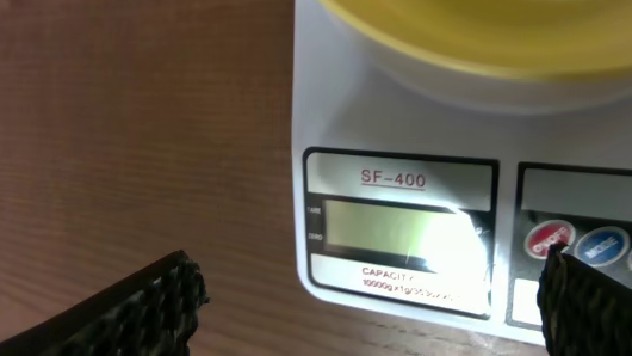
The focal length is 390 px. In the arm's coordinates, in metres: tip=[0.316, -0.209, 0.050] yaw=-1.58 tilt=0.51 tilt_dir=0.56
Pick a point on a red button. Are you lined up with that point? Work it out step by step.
Red button: pixel (555, 231)
Going straight down, the gripper lands at: (402, 236)
Offset right in the picture ≈ 0.048 m
Offset up in the picture ≈ 0.006 m
Picture right, in the arm's axes = (cos(yaw), sin(yaw)) = (cos(-1.58), sin(-1.58)) = (-0.009, -1.000)
Picture up, in the arm's axes = (-sin(yaw), cos(yaw)) = (1.000, -0.009)
Move = offset right · picture right + offset up · picture up = 0.048 · (-0.009, -1.000) + 0.006 · (1.000, -0.009) = (0.006, -0.048) m
Target = tip + move = (0.316, -0.209) + (0.006, -0.048) = (0.322, -0.257) m
Length of the move = √(0.006² + (-0.048)²) = 0.048 m
Lined up (within 0.02 m)? 0.048 ≥ 0.02, so no
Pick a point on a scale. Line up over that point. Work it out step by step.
Scale: pixel (444, 189)
Going straight down, the gripper lands at: (402, 236)
Offset right in the picture ≈ 0.015 m
Offset up in the picture ≈ 0.017 m
Picture right, in the arm's axes = (cos(yaw), sin(yaw)) = (cos(-1.58), sin(-1.58)) = (-0.009, -1.000)
Picture up, in the arm's axes = (-sin(yaw), cos(yaw)) = (1.000, -0.009)
Move = offset right · picture right + offset up · picture up = 0.015 · (-0.009, -1.000) + 0.017 · (1.000, -0.009) = (0.017, -0.015) m
Target = tip + move = (0.316, -0.209) + (0.017, -0.015) = (0.333, -0.224) m
Length of the move = √(0.017² + (-0.015)²) = 0.023 m
Lined up before moving (within 0.02 m)? 0.023 ≥ 0.02, so no
